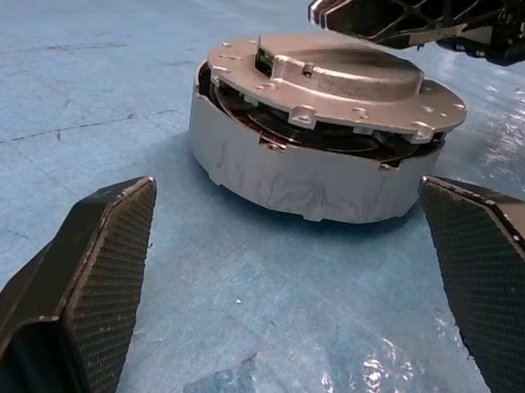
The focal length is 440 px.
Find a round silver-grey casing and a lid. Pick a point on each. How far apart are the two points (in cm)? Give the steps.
Round silver-grey casing: pixel (297, 176), depth ≈ 13.3 cm
Lid: pixel (341, 81), depth ≈ 13.3 cm
Difference across the image ≈ 3.2 cm
Depth difference = 13.3 - 13.3 = 0.0 cm
Straight-line distance = sqrt(difference across the image^2 + depth difference^2) = sqrt(3.2^2 + 0.0^2) = 3.2 cm
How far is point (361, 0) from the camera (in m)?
0.132
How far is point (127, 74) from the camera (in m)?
0.233
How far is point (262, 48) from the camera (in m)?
0.146
